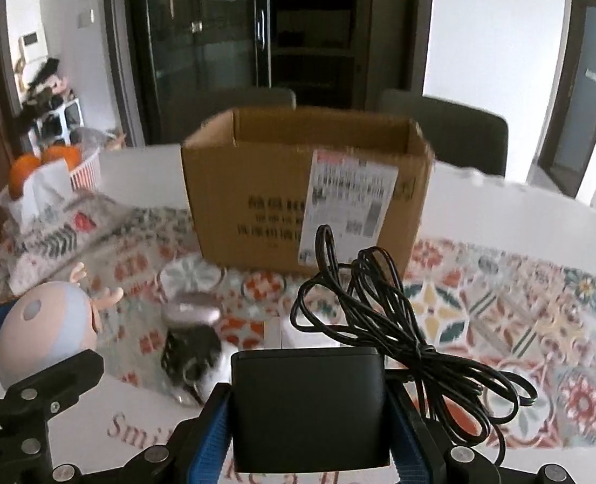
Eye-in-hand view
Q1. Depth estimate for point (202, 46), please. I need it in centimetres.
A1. Its depth is about 146.2 centimetres.

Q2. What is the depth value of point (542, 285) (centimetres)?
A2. Roughly 36.4 centimetres from the viewpoint.

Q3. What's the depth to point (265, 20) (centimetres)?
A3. About 133.2 centimetres.

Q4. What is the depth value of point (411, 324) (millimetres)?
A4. It's roughly 126 millimetres from the lens.

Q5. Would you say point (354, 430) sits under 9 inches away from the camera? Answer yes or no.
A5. yes

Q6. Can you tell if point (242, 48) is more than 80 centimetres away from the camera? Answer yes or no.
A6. yes

